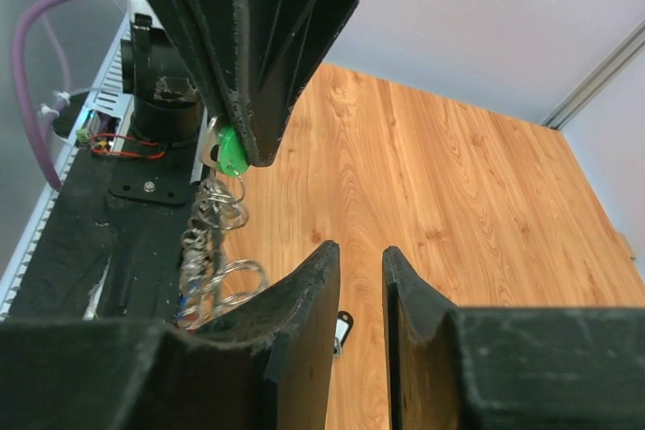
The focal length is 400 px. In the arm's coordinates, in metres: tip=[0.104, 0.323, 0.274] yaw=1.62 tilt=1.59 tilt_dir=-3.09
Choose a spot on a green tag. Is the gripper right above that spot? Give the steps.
Green tag: at (232, 160)
Spot straight below the gripper: (236, 411)
Gap right in the image ≈ -0.052 m
Gap up in the image ≈ 0.027 m
Image right, in the arm's axes = (cos(yaw), sin(yaw)) = (cos(1.62), sin(1.62)) = (-0.049, 0.999)
Image up, in the arm's axes = (-sin(yaw), cos(yaw)) = (-0.999, -0.049)
Move = gap right · image right + gap up · image up = -0.052 · (-0.049, 0.999) + 0.027 · (-0.999, -0.049) = (-0.024, -0.053) m
Target = tip + move = (0.104, 0.323) + (-0.024, -0.053) = (0.080, 0.270) m
Length of the move = √((-0.024)² + (-0.053)²) = 0.058 m
Lined up (within 0.02 m)? 0.058 ≥ 0.02, so no
